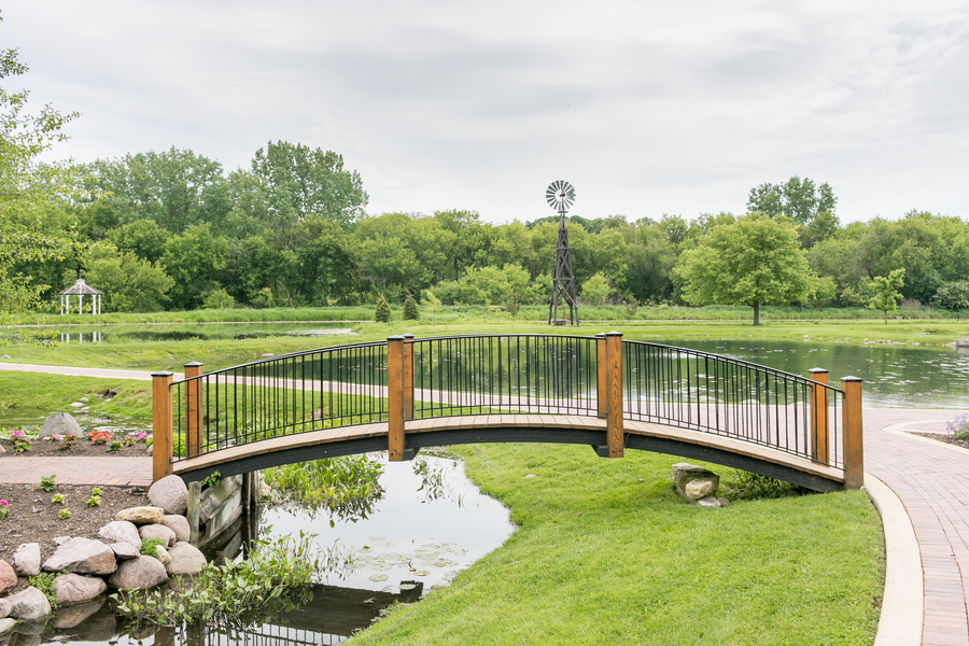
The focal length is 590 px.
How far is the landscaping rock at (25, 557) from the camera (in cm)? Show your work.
Edge pixels: (26, 543), (26, 576)
Actual size ≈ 31.5 cm
Apparent size = 576 - 543 = 33 px
Depth = focal length * actual size / apparent size = 590 * 31.5 / 33 = 563.2 cm
